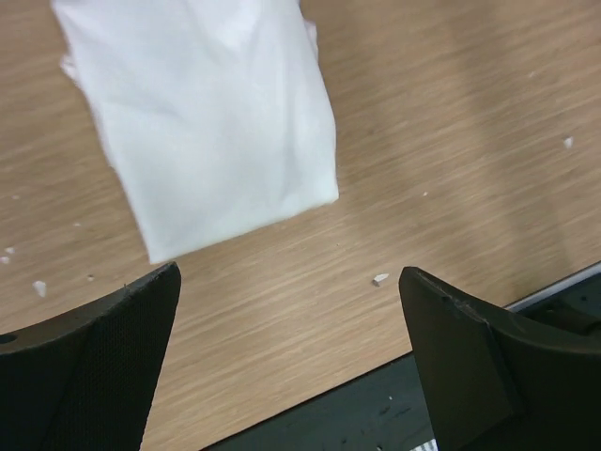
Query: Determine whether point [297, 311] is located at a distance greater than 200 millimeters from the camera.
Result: yes
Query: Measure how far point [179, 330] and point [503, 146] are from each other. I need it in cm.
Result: 40.8
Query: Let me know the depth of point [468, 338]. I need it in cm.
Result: 9.2
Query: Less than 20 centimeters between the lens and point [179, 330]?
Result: no
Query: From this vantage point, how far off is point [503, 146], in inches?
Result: 16.4
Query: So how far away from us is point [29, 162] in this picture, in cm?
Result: 34.6
